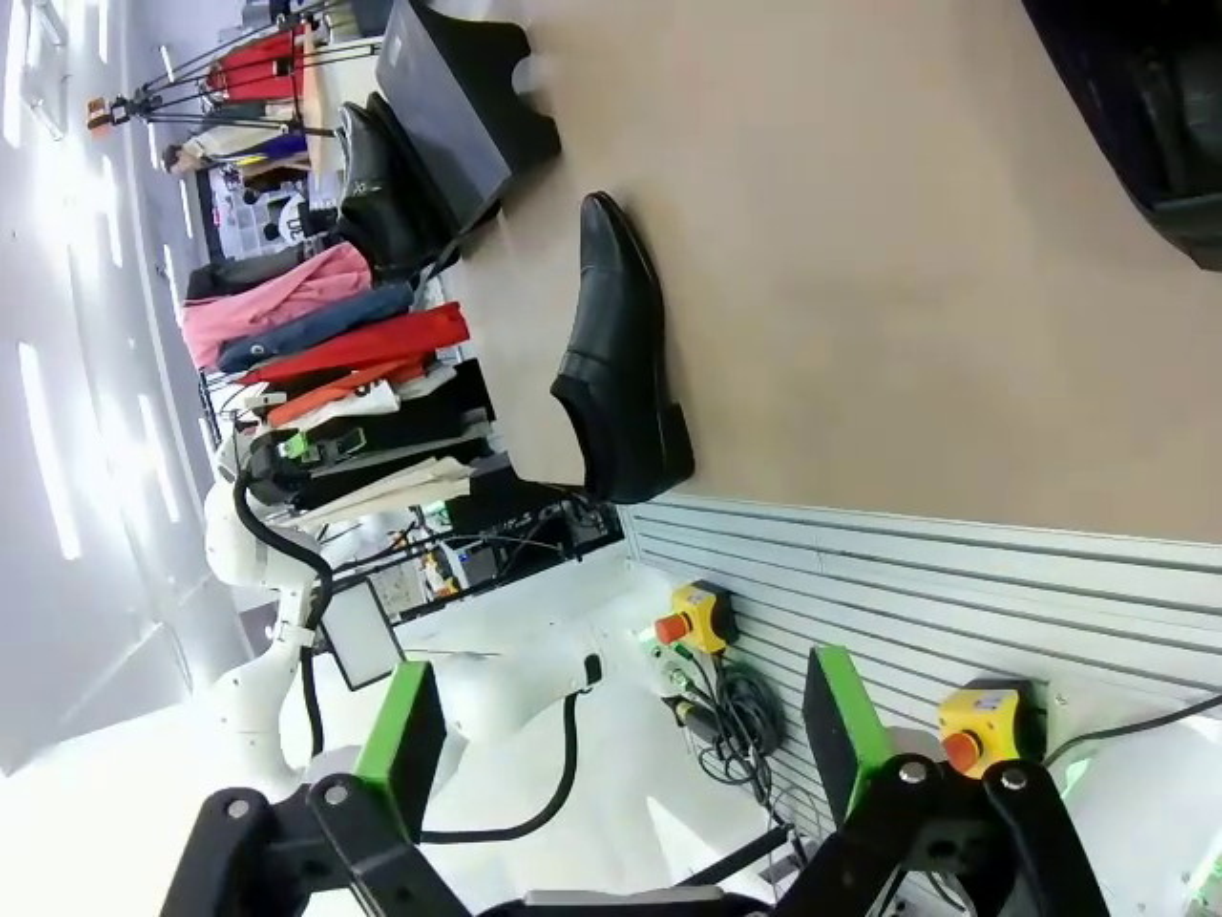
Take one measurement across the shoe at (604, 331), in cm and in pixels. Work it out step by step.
Physical span ≈ 26.4 cm
Endpoints: (581, 209), (636, 500)
Apparent span = √((636 − 581)² + (500 − 209)²) = 296 px
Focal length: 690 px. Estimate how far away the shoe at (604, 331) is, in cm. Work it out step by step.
Depth = focal length × physical span / apparent span = 690 × 26.4 / 296 = 61.5 cm
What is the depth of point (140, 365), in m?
4.385
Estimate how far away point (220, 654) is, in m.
4.280
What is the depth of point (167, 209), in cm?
519.4
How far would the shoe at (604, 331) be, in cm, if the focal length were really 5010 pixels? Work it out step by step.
Depth = focal length × physical span / apparent span = 5010 × 26.4 / 296 = 446.8 cm
